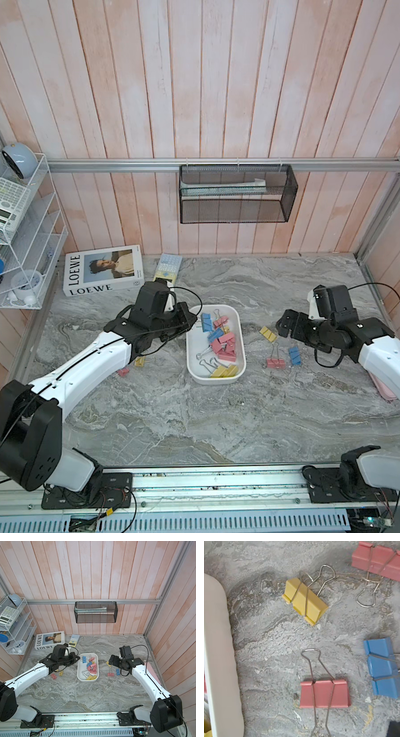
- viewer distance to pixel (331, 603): 243 mm
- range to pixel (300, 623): 256 mm
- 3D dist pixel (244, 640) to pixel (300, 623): 80 mm
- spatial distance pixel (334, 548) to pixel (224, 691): 193 mm
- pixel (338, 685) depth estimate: 238 mm
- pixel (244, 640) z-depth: 282 mm
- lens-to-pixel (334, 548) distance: 238 mm
